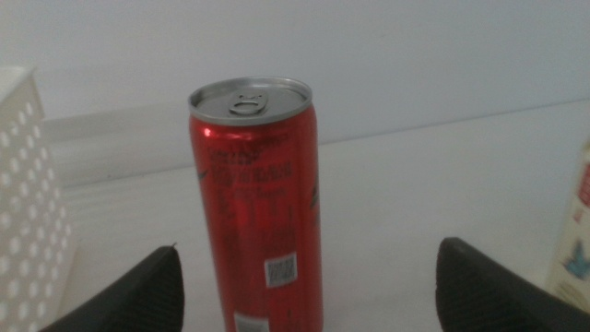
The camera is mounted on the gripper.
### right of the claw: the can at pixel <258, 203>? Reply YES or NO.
NO

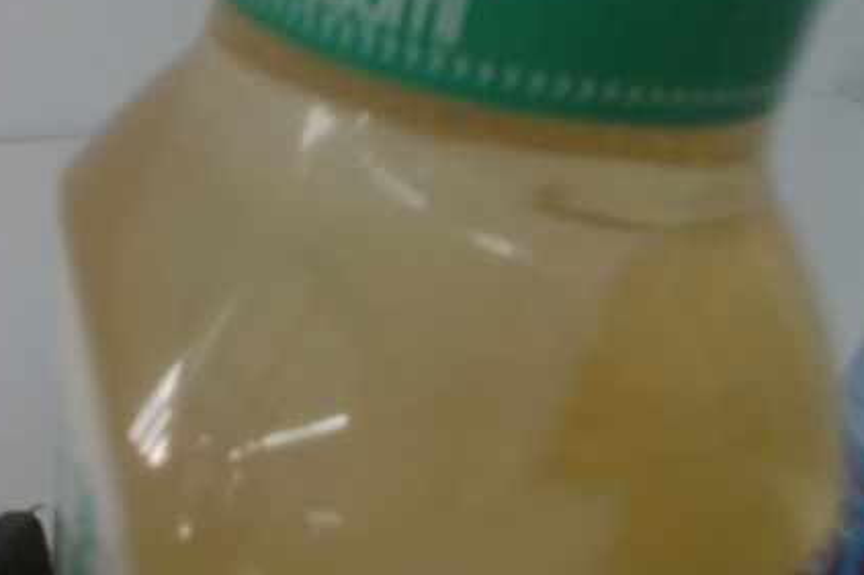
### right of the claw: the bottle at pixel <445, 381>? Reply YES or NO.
YES

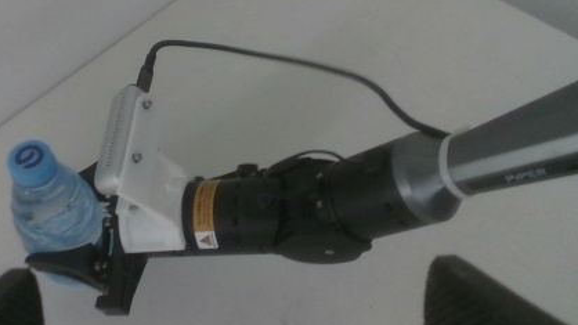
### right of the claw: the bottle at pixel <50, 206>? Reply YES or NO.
NO

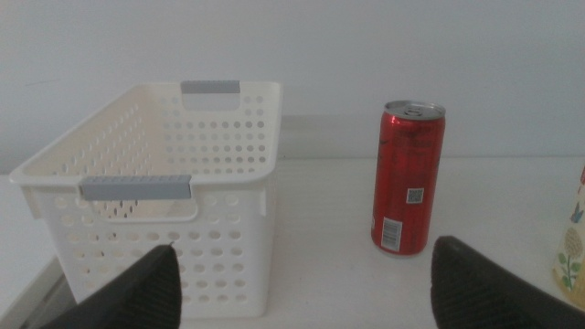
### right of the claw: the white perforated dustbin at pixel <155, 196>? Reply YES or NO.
NO

